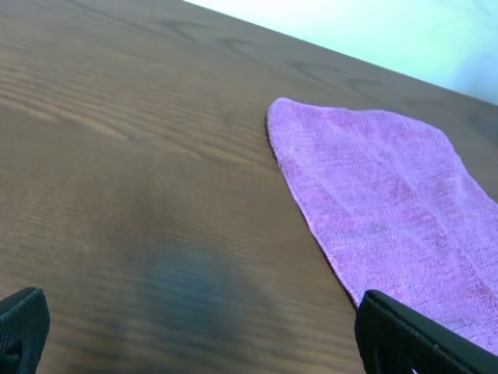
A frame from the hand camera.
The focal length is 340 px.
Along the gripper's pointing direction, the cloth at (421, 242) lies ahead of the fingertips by 206 mm.
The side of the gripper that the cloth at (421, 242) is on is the right.
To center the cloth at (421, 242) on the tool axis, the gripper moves 223 mm to the right and 124 mm down.
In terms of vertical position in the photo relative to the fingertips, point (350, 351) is further down.
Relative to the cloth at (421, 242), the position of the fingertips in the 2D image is lower.
